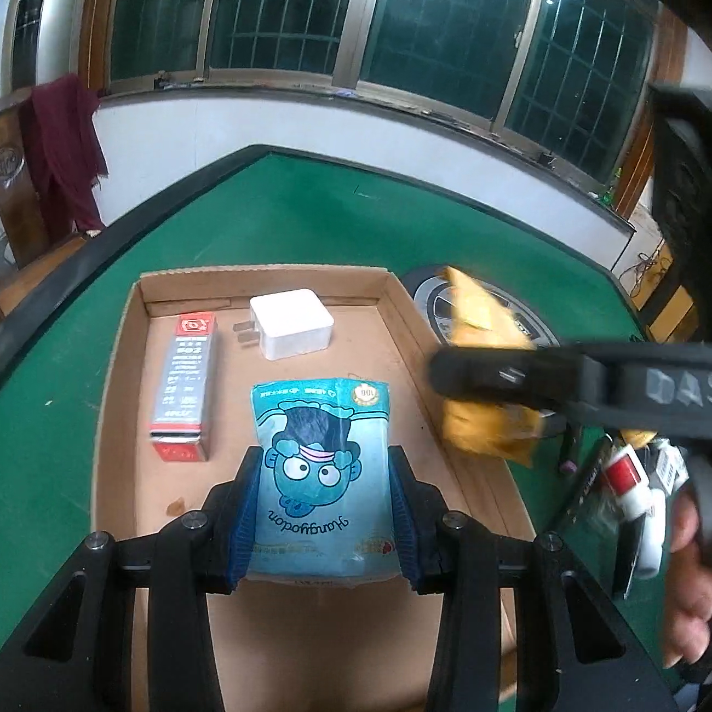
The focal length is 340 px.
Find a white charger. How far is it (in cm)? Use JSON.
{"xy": [287, 322], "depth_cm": 22.3}
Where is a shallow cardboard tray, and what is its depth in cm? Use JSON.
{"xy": [287, 646], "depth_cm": 12.2}
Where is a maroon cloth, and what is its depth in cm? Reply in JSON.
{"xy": [68, 176], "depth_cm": 58.5}
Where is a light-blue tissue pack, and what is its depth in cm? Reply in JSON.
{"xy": [324, 517], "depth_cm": 9.9}
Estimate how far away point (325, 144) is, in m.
1.066
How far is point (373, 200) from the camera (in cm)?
46.6
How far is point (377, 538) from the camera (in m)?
0.096
